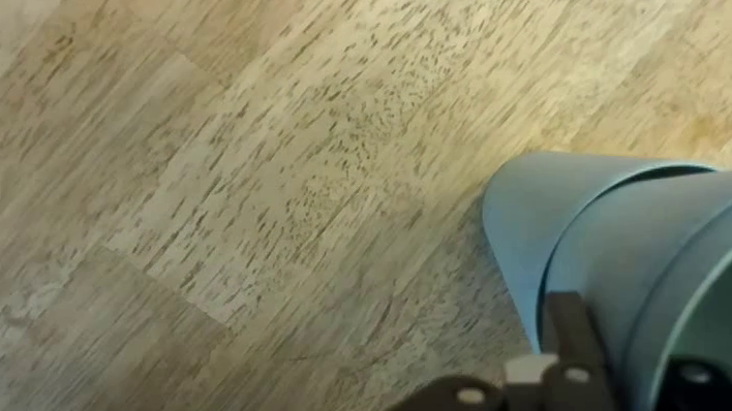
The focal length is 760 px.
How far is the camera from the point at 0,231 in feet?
1.050

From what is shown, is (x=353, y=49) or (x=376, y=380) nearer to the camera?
(x=353, y=49)

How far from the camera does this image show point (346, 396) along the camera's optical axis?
0.357 meters

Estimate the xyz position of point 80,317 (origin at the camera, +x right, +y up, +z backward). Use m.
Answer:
(-0.118, -0.047, -0.332)

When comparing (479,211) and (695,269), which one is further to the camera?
(479,211)

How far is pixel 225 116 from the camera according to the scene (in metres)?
0.320

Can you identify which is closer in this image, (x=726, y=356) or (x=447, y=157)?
(x=726, y=356)

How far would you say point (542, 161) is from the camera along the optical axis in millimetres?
293

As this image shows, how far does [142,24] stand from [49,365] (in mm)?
147

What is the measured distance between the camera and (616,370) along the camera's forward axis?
0.133m

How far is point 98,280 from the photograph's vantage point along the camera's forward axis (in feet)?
1.079

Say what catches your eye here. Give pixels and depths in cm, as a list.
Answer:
- held cups [648,225]: 14.6 cm

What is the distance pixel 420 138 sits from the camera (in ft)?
1.089

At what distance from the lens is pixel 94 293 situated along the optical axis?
1.083 feet

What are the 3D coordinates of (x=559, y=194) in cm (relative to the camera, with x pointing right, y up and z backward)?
(5.9, 0.3, -22.7)

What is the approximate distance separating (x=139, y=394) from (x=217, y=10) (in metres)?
0.168

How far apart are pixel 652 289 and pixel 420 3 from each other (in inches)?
8.51

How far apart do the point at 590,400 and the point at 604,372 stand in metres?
0.013
